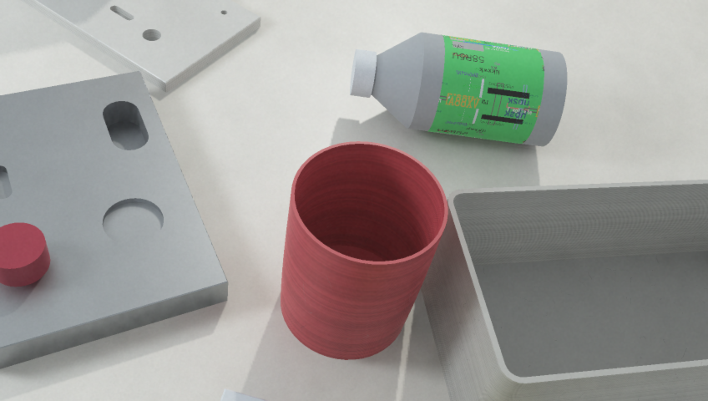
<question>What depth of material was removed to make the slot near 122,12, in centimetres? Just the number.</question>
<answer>0.5</answer>
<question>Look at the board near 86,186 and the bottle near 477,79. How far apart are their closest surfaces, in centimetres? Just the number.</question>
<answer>11.9</answer>
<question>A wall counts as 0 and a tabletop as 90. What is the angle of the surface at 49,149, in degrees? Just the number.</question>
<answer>90</answer>
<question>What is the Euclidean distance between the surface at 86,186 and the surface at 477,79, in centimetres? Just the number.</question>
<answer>24.0</answer>
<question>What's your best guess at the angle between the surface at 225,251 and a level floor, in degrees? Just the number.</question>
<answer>0</answer>
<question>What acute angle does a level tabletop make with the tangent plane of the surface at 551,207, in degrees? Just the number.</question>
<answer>90</answer>
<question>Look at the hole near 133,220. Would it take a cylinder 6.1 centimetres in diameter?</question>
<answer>No.</answer>
